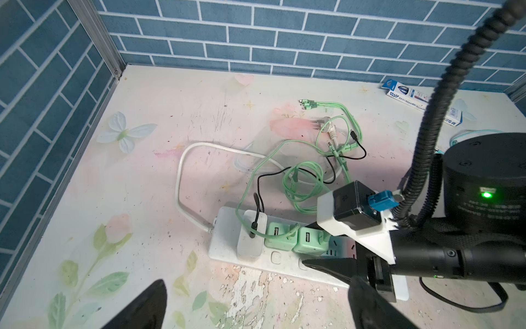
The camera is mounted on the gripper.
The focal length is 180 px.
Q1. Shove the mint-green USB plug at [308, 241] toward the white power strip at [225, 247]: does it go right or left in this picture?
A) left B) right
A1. A)

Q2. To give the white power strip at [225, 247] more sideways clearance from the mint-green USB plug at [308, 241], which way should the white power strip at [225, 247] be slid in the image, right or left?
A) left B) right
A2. A)

